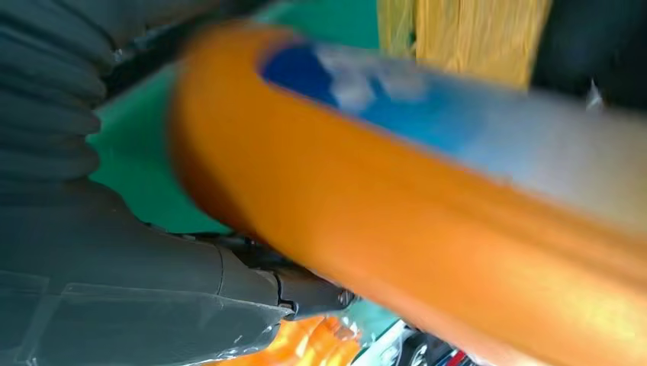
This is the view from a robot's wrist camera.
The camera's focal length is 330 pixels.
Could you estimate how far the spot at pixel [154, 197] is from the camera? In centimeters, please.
23.3 centimeters
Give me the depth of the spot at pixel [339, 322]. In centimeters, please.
44.1 centimeters
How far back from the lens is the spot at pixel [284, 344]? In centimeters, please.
33.8 centimeters
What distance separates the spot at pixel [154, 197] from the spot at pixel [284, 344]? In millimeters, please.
205 millimeters
